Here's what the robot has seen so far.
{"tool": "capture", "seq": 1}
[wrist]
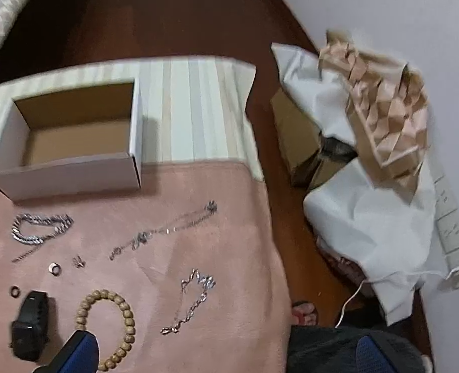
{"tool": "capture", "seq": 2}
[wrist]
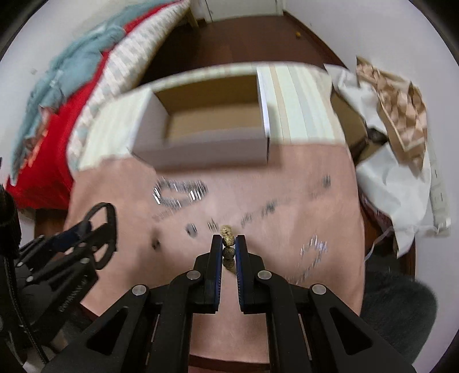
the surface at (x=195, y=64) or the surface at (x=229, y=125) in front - The surface at (x=229, y=125)
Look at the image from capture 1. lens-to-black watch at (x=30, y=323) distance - 0.233 meters
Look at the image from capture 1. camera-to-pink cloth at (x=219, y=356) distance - 0.288 meters
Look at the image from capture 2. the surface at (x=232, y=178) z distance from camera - 0.251 meters
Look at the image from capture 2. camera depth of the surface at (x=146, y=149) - 0.225 meters
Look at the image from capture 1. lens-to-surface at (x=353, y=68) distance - 0.837 meters
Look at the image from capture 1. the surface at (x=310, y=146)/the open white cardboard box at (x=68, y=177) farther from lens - The surface at (x=310, y=146)
